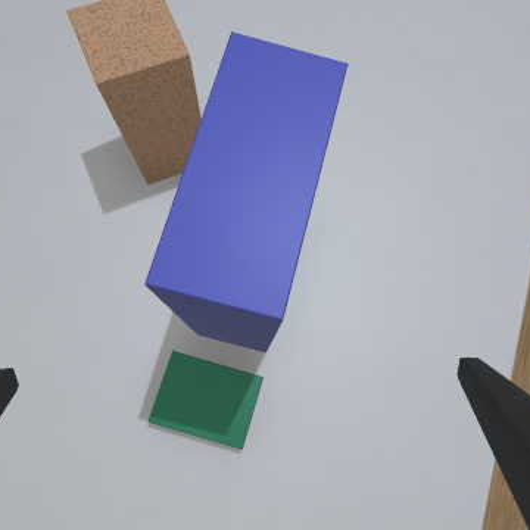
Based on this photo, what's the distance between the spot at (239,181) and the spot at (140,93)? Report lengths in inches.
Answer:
6.1 inches.
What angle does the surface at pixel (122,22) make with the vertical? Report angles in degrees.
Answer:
90 degrees.
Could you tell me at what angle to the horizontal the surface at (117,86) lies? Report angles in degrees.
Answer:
89 degrees.
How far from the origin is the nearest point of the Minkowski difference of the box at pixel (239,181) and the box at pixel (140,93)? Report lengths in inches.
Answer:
1.8 inches.
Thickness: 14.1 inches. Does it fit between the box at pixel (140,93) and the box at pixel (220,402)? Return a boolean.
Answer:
False
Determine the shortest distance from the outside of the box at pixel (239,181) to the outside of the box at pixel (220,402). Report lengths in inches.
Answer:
0.8 inches.
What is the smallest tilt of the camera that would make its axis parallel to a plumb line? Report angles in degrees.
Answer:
15 degrees.
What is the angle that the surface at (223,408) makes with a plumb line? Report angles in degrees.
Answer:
90 degrees.
